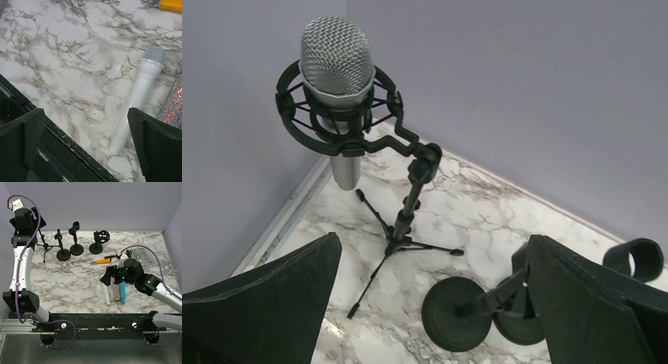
<question>Can you tell how far the slim tripod stand located at (401, 226) is from the camera (cm)? No need to be exact.</question>
<answer>38</answer>
<question>left or right for the microphone located at (336, 58)</question>
<answer>left</answer>
<question>I'd like the distance from the camera to the microphone located at (336, 58). Measure in cm. No need to be exact.</question>
<answer>20</answer>
<question>Give me the side offset to the slim tripod stand located at (401, 226), measured from the fingertips. Measure in cm. No need to be exact. Count right as positive.</question>
<answer>-5</answer>
